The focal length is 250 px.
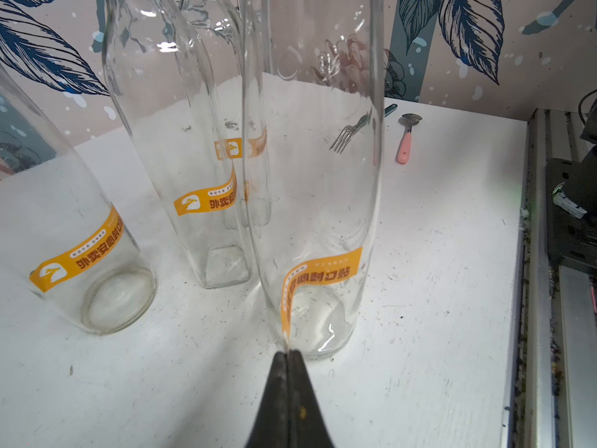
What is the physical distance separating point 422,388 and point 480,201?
0.808 feet

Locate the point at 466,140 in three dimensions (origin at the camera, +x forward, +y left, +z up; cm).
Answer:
(44.5, -28.7, 13.5)

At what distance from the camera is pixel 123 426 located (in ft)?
0.579

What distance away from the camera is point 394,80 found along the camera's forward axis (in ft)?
2.048

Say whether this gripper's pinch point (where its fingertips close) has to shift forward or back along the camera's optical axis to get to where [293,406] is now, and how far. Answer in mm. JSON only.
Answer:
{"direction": "back", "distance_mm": 27}

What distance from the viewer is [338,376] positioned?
19.9 cm

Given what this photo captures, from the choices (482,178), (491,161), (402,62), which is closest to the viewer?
(482,178)

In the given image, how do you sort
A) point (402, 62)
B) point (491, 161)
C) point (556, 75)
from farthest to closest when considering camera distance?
point (402, 62) > point (556, 75) > point (491, 161)

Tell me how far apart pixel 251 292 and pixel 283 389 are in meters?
0.181

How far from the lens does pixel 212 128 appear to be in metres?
0.155

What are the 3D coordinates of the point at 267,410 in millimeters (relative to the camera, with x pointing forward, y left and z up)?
(68, 8, -47)

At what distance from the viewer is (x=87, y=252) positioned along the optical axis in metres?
0.168

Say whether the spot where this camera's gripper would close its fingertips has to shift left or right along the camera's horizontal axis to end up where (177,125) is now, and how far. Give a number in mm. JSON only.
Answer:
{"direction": "left", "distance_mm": 66}

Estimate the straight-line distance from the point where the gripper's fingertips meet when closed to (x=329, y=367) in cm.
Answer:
12.5

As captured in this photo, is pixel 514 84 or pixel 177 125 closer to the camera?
pixel 177 125

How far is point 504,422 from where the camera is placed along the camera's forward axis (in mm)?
183

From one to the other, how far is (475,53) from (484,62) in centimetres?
2.4

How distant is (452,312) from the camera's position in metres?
0.236

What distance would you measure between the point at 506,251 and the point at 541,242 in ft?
0.146

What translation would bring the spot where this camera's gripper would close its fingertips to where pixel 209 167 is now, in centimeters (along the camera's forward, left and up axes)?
(7.0, 5.6, 8.4)

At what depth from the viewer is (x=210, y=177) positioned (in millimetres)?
169

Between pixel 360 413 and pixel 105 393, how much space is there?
19.4 centimetres

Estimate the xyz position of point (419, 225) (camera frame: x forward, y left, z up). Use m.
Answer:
(0.309, -0.143, -0.002)

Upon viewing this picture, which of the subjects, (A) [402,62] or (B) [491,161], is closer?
(B) [491,161]

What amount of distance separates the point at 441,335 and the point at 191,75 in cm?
25.9

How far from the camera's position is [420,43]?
550mm

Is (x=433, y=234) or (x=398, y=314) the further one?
(x=433, y=234)
